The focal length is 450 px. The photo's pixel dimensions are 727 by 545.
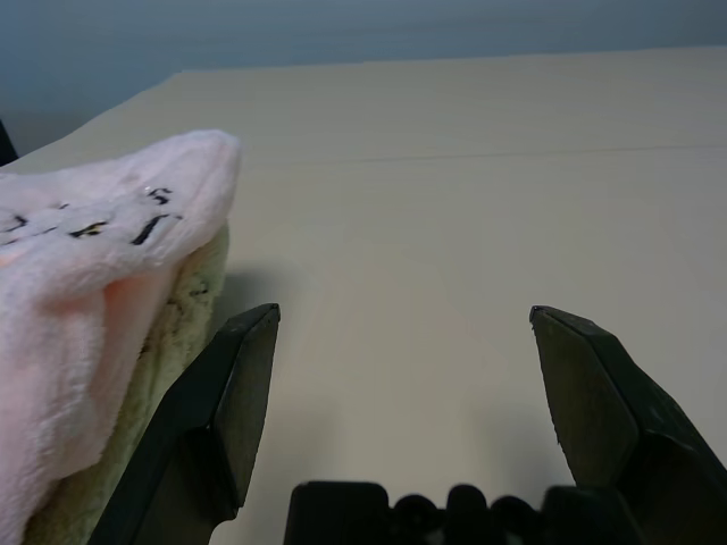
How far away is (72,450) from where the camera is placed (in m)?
0.12

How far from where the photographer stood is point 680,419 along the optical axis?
0.08 metres

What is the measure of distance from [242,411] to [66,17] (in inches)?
43.13

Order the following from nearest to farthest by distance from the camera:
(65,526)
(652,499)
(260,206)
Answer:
(652,499), (65,526), (260,206)

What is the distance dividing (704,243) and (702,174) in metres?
0.13

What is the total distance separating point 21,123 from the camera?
3.335ft

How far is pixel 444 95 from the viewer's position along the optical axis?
60.6 cm

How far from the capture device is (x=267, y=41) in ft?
2.74

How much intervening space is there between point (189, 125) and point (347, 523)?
0.55 m

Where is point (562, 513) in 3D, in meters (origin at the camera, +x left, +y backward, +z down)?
(-0.027, -0.062, 0.032)

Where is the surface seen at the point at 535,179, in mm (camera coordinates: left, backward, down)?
(-133, -346, -76)

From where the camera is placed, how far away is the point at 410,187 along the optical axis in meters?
0.34

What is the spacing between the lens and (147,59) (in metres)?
0.89

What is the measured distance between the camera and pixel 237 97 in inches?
25.82

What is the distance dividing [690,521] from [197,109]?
2.112 ft

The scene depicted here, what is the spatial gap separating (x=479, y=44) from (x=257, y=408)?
879mm

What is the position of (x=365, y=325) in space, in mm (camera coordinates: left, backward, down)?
(-1, -206, 21)

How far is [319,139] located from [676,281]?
1.115 ft

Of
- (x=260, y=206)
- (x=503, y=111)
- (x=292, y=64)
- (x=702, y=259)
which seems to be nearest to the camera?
(x=702, y=259)

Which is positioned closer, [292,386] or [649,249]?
[292,386]

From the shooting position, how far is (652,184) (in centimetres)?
33.3

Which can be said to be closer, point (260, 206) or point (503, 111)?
point (260, 206)

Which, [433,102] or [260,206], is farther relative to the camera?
[433,102]
